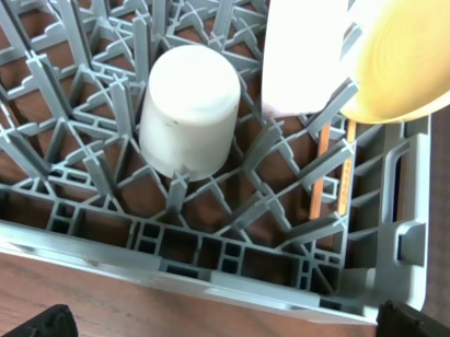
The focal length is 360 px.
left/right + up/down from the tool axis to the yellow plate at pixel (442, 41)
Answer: 15.7cm right / 6.1cm up
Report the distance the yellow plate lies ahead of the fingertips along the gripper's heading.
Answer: 20.4cm
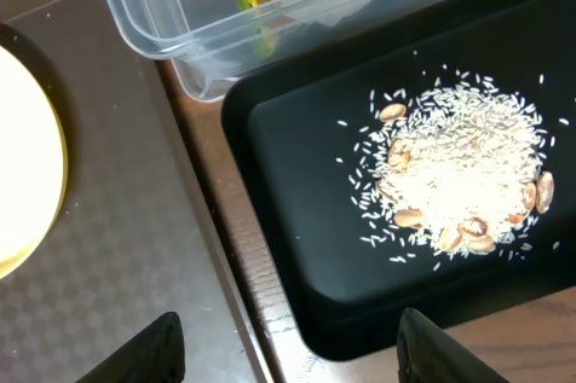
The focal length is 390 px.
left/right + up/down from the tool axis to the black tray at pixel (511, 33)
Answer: 15.3cm right / 6.6cm up
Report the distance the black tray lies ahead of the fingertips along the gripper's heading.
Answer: 21.6cm
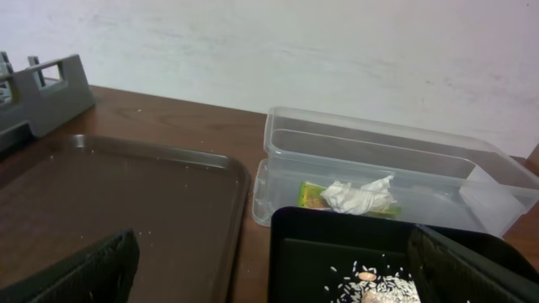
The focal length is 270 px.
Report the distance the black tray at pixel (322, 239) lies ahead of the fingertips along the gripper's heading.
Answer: 17.5cm
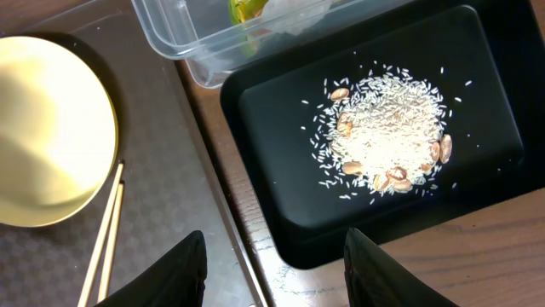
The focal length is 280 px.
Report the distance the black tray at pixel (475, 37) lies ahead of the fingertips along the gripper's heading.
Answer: 21.8cm
